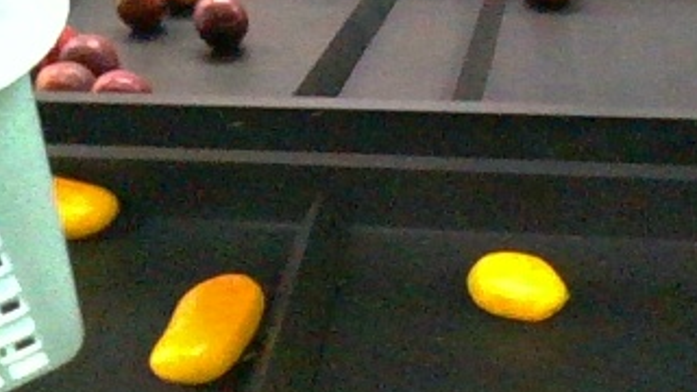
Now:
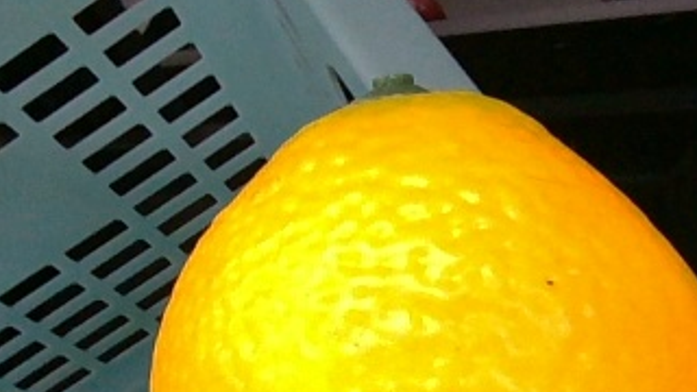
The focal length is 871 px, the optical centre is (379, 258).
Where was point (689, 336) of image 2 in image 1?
moved
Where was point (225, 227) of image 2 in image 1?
moved
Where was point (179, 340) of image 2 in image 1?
moved
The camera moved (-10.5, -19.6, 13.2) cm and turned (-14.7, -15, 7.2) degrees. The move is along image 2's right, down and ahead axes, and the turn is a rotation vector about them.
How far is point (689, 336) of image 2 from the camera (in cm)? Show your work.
In image 1: it moved, so can't triangulate
Estimated depth ≈ 7.3 cm
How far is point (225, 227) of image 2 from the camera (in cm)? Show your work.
In image 1: it moved, so can't triangulate
Estimated depth ≈ 8.1 cm
